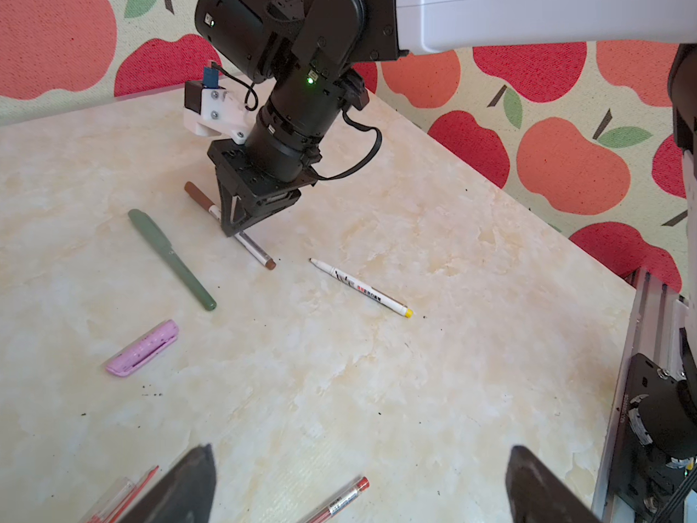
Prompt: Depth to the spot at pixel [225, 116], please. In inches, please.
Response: 14.3

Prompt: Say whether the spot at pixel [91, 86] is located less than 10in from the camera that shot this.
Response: No.

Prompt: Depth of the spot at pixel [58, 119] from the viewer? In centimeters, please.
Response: 45.5

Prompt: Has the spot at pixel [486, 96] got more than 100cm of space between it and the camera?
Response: No.

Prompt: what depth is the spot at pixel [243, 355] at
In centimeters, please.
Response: 34.5

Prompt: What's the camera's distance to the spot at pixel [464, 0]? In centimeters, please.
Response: 21.4

